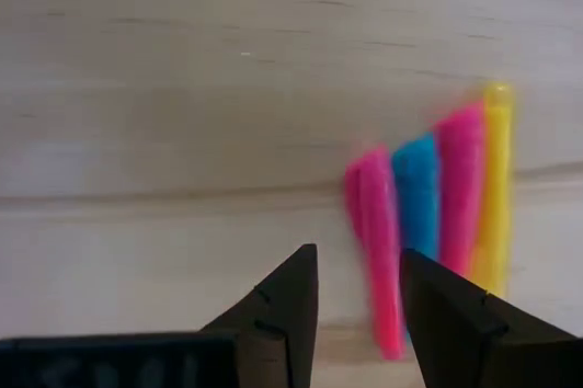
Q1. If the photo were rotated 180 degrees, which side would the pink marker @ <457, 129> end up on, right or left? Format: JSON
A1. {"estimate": "left"}

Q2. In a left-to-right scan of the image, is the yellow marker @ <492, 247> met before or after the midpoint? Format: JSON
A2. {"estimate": "after"}

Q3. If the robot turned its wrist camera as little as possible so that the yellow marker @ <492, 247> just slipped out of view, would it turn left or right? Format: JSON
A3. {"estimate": "left"}

